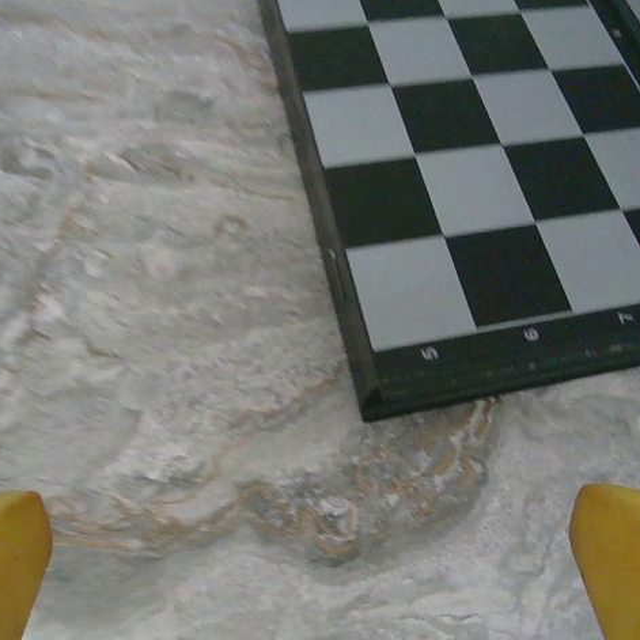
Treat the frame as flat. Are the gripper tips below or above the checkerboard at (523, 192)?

below

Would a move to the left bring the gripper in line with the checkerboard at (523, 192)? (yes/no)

no

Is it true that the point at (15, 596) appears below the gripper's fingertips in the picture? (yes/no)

yes

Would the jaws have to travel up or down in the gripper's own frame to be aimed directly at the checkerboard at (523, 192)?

up

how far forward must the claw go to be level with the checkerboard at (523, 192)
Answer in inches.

5.9 inches

